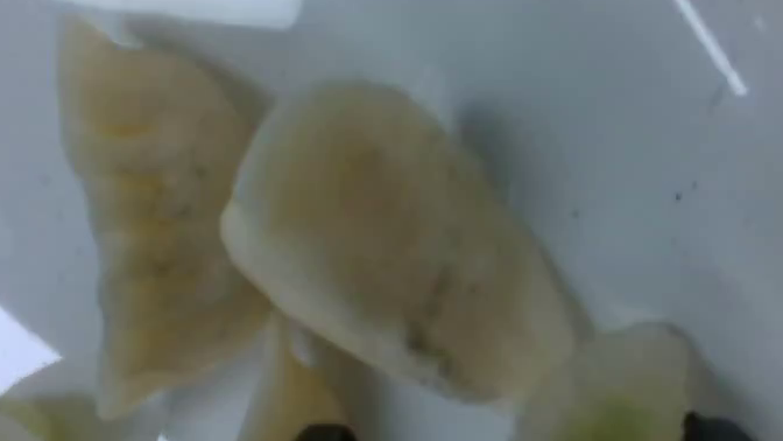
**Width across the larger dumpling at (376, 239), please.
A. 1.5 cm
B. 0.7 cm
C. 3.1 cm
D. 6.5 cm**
C

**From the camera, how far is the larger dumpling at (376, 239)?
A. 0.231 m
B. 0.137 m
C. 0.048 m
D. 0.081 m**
B

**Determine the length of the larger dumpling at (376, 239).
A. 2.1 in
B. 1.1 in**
A

